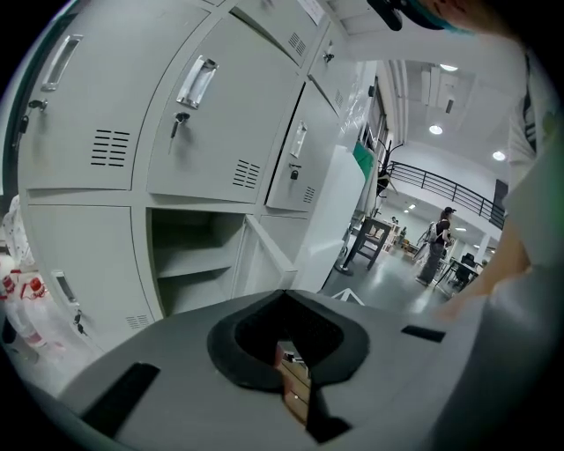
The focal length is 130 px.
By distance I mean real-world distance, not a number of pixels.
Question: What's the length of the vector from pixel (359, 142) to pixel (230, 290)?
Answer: About 1622 mm, straight-line.

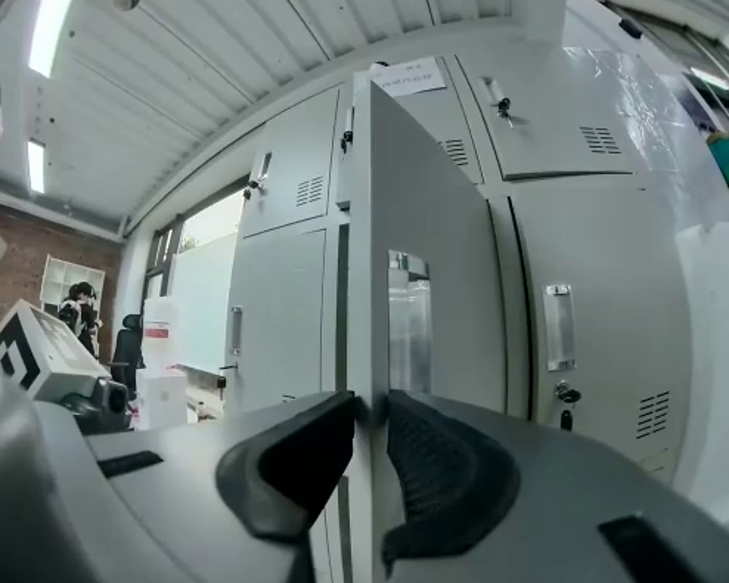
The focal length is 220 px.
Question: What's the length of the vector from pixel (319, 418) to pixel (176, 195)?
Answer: About 3122 mm, straight-line.

